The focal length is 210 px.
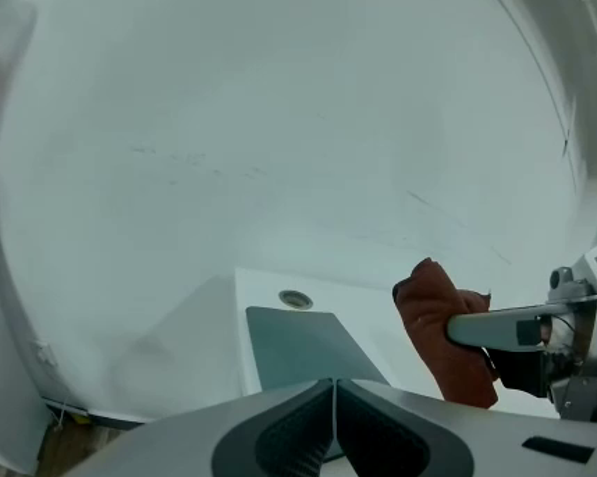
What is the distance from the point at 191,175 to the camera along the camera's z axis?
1.437 feet

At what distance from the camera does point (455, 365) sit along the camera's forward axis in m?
0.127

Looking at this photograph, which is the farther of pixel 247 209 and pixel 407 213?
pixel 407 213

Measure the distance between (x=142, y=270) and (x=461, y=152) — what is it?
3.277ft

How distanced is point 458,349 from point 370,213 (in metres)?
0.465

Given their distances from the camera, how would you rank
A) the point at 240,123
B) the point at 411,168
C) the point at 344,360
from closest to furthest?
the point at 344,360 < the point at 240,123 < the point at 411,168

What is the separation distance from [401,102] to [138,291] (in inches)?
32.50

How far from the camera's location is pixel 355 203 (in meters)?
0.544

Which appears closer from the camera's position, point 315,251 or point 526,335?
point 526,335

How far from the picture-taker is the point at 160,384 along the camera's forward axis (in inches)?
19.75

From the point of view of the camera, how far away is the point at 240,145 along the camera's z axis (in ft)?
1.478

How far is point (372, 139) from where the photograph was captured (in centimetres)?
51.7

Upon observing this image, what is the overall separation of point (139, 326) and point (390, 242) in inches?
28.92

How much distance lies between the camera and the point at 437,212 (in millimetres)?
625

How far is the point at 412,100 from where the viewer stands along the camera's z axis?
0.518 m

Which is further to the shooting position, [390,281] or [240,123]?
[390,281]

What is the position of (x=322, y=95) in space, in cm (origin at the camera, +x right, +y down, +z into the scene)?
(4.4, -33.8, 46.5)

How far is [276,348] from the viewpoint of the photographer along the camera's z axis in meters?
0.239

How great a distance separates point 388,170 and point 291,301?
0.435m

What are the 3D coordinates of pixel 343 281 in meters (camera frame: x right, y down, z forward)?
(0.127, 0.122, 0.584)

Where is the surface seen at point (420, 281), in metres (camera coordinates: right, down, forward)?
(0.113, 0.037, 0.170)

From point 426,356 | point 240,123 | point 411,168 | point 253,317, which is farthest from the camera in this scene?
point 411,168

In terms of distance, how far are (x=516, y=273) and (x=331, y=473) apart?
1.640m
